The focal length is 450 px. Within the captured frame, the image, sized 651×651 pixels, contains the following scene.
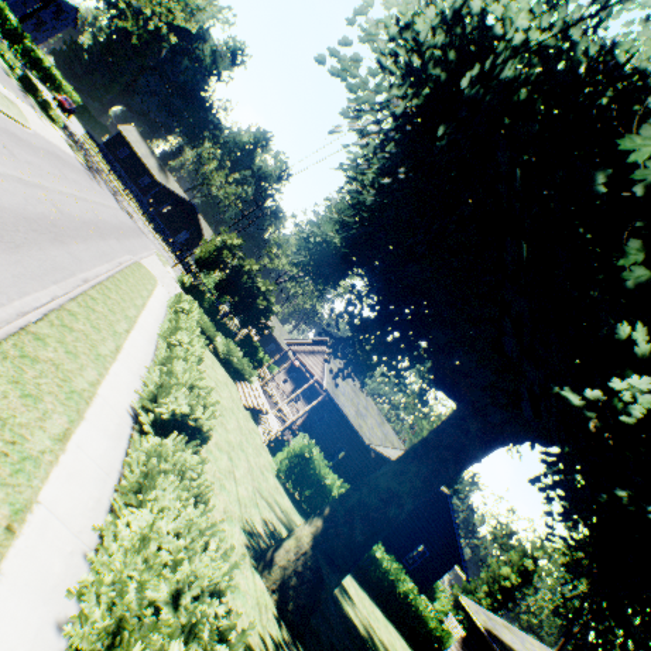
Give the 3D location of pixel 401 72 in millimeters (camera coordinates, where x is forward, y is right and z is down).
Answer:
(11448, 1964, -6575)

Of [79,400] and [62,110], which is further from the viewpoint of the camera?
[62,110]

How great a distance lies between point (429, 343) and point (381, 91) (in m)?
6.78

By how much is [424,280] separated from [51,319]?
938 cm

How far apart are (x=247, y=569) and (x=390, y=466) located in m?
4.37

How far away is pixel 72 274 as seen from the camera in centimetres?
1387

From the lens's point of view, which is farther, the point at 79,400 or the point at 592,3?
the point at 592,3

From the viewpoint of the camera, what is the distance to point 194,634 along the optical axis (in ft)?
16.7

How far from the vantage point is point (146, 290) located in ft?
75.4

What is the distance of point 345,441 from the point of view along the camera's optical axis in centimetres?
2976

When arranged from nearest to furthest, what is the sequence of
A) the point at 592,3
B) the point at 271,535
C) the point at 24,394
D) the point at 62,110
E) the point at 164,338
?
1. the point at 24,394
2. the point at 592,3
3. the point at 271,535
4. the point at 164,338
5. the point at 62,110

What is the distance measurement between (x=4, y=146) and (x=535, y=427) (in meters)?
20.2

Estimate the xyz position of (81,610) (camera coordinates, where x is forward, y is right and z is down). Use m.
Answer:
(5.00, -2.66, 3.08)

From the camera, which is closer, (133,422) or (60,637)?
(60,637)

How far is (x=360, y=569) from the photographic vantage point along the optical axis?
2411cm

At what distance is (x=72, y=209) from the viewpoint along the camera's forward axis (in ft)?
66.5

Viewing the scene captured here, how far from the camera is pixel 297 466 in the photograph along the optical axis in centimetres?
2224

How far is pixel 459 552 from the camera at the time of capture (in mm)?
29668

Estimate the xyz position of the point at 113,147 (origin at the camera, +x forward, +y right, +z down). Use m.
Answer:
(65.86, -32.03, -26.95)

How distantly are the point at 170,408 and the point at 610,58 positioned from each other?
485 inches

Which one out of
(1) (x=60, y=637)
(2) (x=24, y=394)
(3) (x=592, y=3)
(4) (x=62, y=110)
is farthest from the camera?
(4) (x=62, y=110)

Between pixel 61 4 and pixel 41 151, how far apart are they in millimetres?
63289

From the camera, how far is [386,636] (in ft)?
67.2
